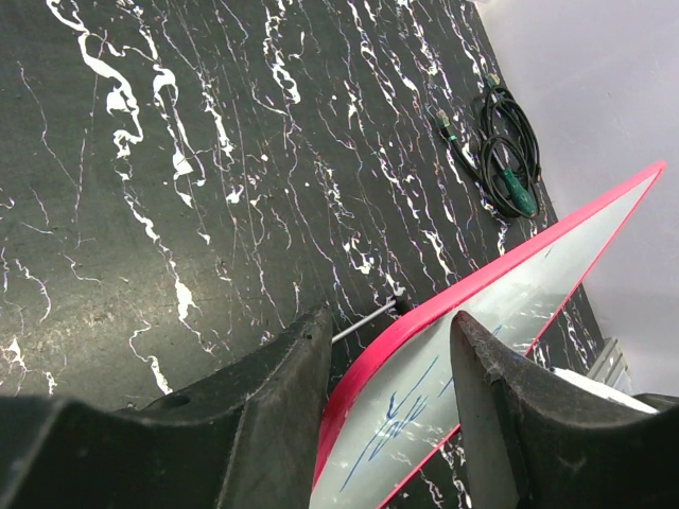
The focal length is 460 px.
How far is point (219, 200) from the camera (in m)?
0.380
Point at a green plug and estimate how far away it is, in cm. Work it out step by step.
Pixel: (521, 198)
Edge pixels: (503, 171), (533, 216)
Size in the image = sqrt((533 - 503)^2 + (216 - 171)^2) = 54 px
Real size: about 8.6 cm
Depth = focal length * real size / size in the image = 460 * 8.6 / 54 = 73.3 cm
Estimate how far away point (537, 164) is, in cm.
84.9
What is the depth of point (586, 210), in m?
0.257
